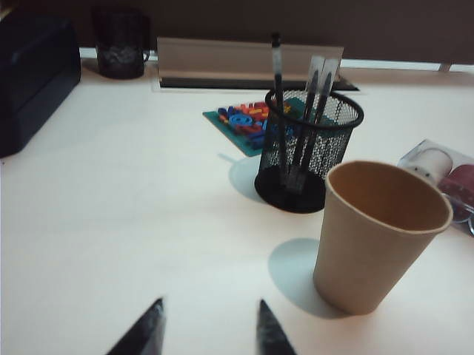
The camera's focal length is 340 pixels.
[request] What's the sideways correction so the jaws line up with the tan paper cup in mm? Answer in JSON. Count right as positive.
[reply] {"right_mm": 114}
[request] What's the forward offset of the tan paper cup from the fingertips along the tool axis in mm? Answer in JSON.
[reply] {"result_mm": 147}
